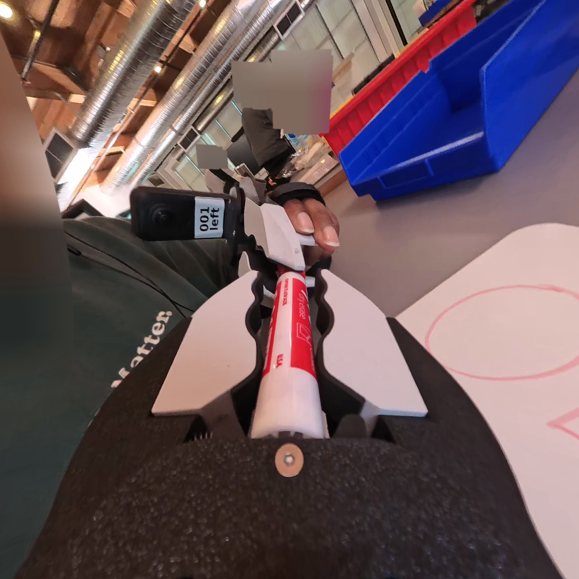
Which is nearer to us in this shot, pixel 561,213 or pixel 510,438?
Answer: Pixel 510,438.
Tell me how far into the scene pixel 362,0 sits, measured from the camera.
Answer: 180.4 inches.
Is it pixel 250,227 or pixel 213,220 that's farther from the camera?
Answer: Pixel 213,220.
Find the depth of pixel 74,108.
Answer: 126.7 inches.
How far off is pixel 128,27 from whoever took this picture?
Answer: 102.4 inches.
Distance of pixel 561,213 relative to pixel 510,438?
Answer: 6.9 inches.
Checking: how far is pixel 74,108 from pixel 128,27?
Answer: 52.6 inches.
